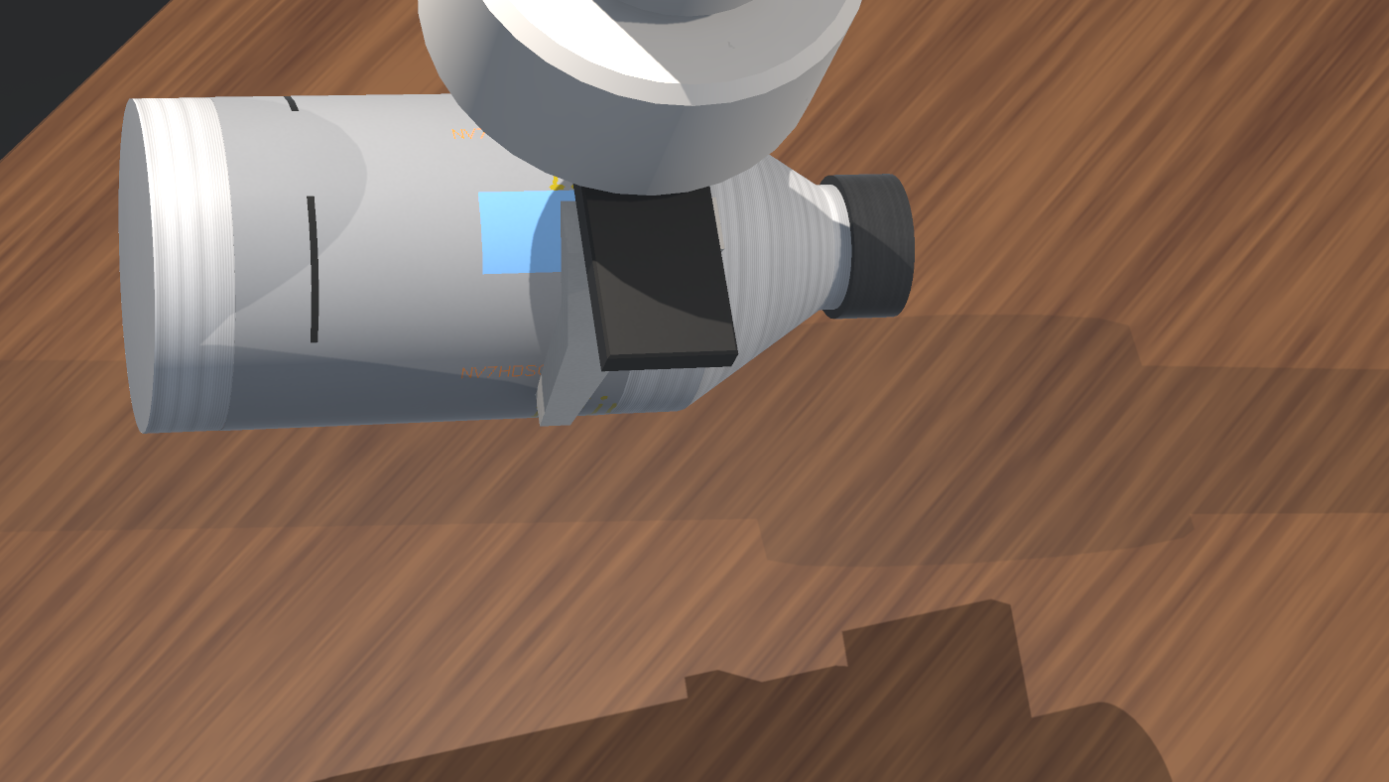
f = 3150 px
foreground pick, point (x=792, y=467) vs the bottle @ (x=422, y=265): the bottle @ (x=422, y=265)
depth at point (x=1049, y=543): 84cm
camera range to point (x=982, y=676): 83cm
